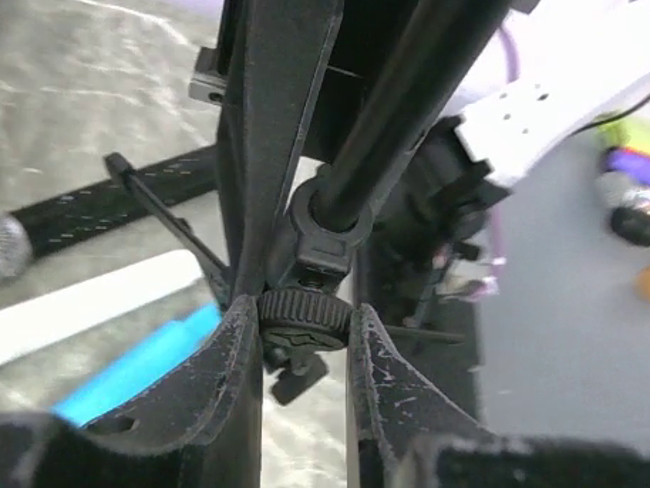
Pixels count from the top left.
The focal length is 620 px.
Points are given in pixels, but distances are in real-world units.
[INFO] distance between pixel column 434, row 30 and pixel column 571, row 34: 28.8 inches
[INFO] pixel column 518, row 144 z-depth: 18.1 inches
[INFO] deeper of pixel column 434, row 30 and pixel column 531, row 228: Pixel column 531, row 228
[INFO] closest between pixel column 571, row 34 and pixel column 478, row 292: Pixel column 478, row 292
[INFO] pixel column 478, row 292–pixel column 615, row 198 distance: 10.6 inches
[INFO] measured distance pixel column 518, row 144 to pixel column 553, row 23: 13.2 inches
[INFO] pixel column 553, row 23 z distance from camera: 28.0 inches
